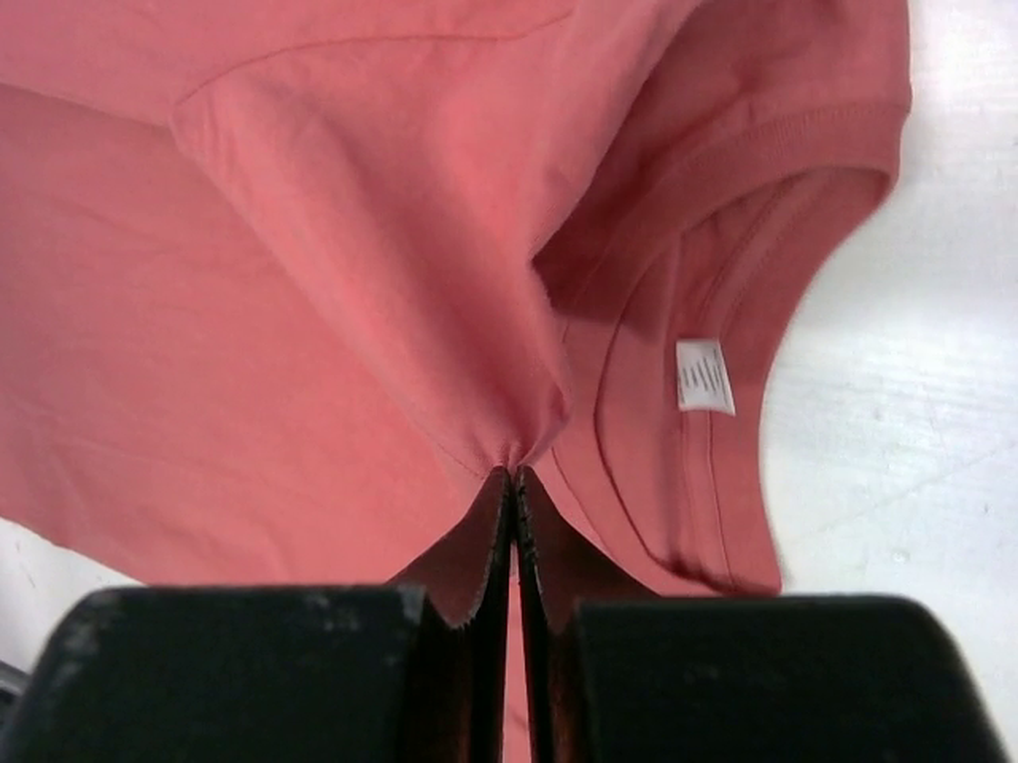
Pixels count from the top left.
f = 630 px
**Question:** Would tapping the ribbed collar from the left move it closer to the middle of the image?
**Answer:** no

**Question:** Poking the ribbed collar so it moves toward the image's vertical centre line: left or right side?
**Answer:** right

